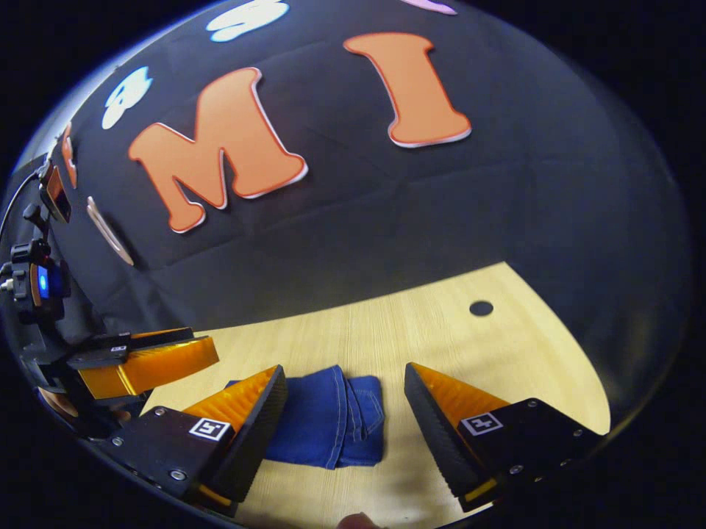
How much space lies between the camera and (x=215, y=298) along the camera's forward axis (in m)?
0.574

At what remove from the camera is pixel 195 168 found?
1.124ft

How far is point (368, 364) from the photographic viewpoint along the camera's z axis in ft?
1.356

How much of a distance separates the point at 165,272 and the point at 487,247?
876 millimetres

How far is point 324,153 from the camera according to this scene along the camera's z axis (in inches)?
14.25

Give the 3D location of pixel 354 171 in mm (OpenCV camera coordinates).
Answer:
(4, -187, 387)

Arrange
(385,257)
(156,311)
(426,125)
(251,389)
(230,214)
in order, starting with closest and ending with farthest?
(251,389) → (426,125) → (230,214) → (385,257) → (156,311)

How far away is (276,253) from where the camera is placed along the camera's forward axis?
490 mm

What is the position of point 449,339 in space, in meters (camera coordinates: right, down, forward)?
(0.187, 0.161, 0.402)

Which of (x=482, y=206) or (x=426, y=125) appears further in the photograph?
(x=482, y=206)

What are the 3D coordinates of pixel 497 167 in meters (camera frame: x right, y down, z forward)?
(0.301, -0.228, 0.381)

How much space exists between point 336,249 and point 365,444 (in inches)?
16.42

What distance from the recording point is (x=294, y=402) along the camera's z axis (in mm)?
337

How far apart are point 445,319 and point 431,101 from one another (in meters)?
0.483

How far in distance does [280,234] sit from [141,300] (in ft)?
2.206

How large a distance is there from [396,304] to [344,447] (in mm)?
387

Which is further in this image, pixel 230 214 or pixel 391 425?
pixel 230 214

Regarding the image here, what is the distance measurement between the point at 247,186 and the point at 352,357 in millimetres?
430

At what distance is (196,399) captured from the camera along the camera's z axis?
1.298ft

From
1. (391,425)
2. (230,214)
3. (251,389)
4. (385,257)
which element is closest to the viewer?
(251,389)

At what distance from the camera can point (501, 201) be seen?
1.433 feet

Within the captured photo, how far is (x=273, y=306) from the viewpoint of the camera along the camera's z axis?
0.601m

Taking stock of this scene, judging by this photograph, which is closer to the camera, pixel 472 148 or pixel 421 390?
pixel 421 390
